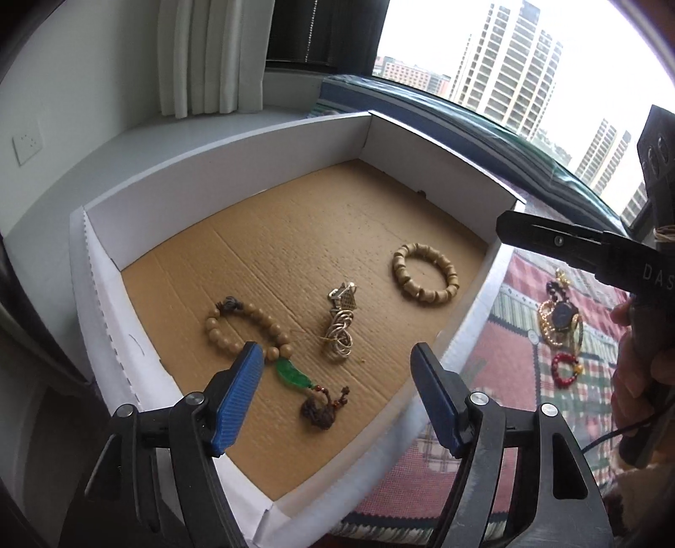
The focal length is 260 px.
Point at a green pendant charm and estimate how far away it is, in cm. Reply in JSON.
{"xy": [291, 375], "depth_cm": 20.5}
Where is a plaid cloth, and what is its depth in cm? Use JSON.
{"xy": [506, 380], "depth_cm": 23.4}
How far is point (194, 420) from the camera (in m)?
0.063
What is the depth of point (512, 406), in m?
0.213
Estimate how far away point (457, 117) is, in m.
0.534
